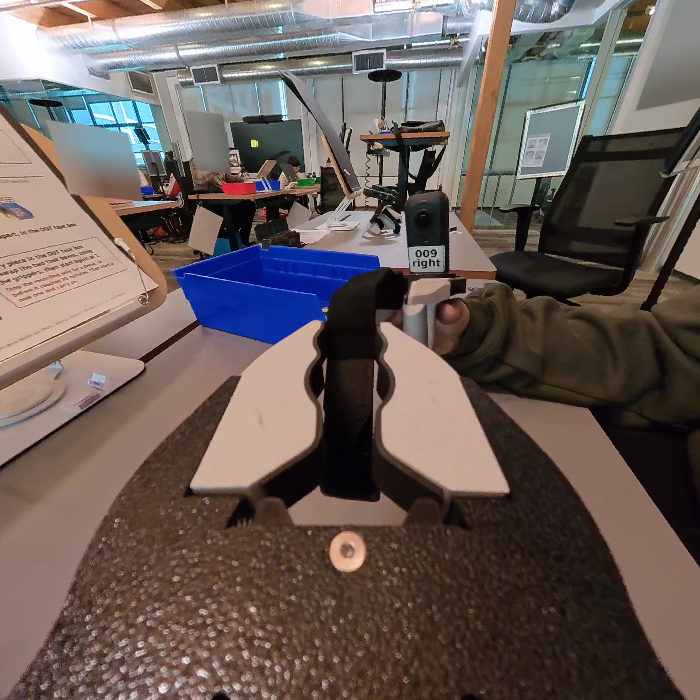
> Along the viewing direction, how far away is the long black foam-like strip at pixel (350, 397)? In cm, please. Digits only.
11.8
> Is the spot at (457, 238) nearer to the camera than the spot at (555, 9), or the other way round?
spot at (457, 238)
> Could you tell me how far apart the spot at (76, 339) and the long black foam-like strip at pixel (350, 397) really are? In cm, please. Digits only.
31.7
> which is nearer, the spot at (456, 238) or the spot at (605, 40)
spot at (456, 238)
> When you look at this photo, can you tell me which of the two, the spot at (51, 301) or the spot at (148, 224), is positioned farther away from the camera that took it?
spot at (148, 224)
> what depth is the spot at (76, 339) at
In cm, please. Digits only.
28.6
